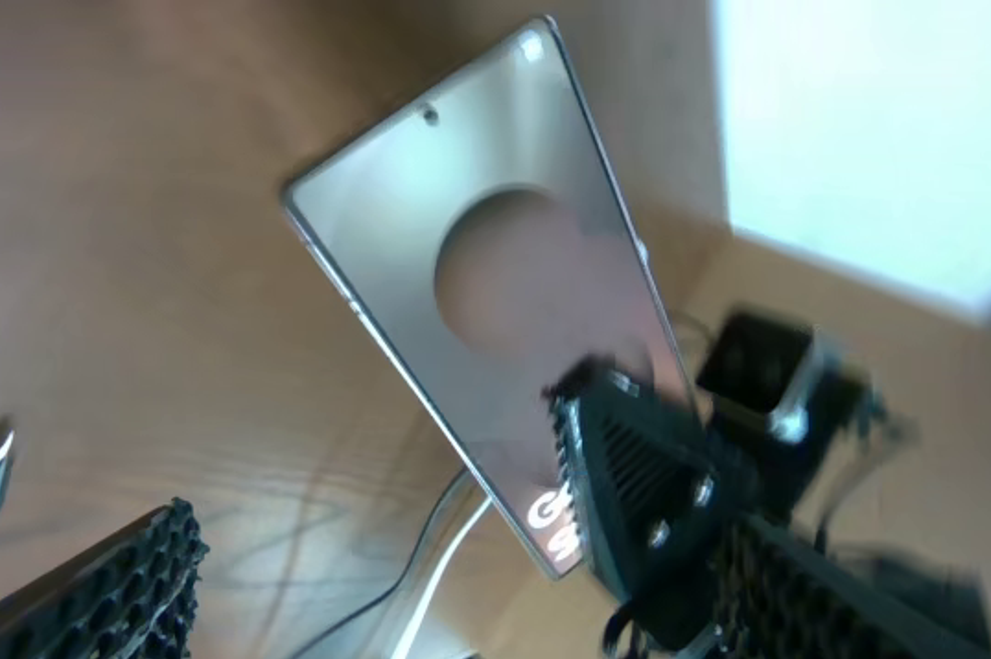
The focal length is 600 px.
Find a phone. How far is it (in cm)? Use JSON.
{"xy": [459, 218], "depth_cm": 14.2}
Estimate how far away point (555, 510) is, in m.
0.19
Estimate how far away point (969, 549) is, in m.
0.74
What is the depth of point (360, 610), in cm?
54.4
